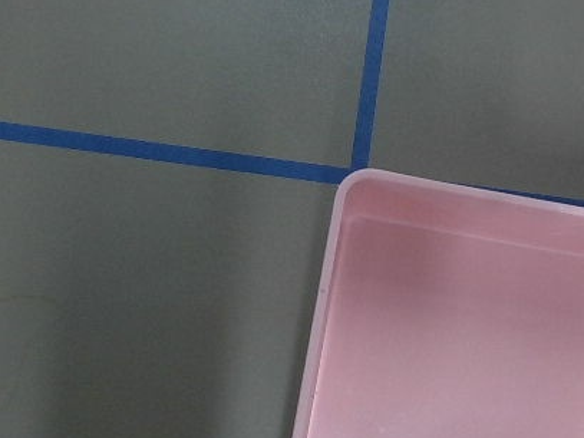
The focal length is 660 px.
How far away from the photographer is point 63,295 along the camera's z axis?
38.4 centimetres

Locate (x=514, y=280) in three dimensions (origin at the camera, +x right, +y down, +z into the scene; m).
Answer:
(0.129, 0.036, 0.377)

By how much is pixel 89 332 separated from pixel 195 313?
0.059 meters

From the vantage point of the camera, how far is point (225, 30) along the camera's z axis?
1.289 feet

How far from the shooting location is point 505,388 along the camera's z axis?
373 mm

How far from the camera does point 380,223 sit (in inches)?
14.96

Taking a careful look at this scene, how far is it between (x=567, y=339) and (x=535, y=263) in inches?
1.86

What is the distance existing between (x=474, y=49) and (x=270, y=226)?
0.530ft

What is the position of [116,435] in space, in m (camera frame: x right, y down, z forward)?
(-0.096, 0.119, 0.378)

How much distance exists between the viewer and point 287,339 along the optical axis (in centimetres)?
37.9

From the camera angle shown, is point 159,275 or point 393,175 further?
point 159,275

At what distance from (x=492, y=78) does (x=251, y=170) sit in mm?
154

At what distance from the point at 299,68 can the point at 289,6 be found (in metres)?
0.038

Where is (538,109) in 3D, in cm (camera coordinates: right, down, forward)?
(14.8, -6.5, 38.6)

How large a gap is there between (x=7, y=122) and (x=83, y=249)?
8.5cm

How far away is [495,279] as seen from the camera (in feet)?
1.239

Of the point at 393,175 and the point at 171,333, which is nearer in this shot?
the point at 393,175

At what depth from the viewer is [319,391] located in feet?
1.231

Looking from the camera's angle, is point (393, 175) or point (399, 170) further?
point (399, 170)

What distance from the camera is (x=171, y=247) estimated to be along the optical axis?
38.5 centimetres

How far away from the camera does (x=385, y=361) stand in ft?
1.232
